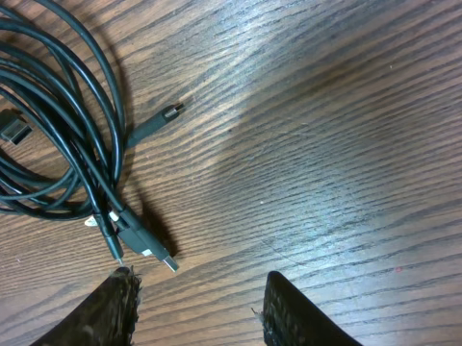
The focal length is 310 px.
left or right for the plug at column 8, row 125
Answer:
Left
How far is it, along the gripper's heading, from the fingertips to the plug at column 8, row 125, in centimetres? Roughly is fine. Spell it out.
Answer:
Nine centimetres
Work out whether, in its camera frame, the gripper shifts up or down to point straight at the plug at column 8, row 125.
Answer:
Up
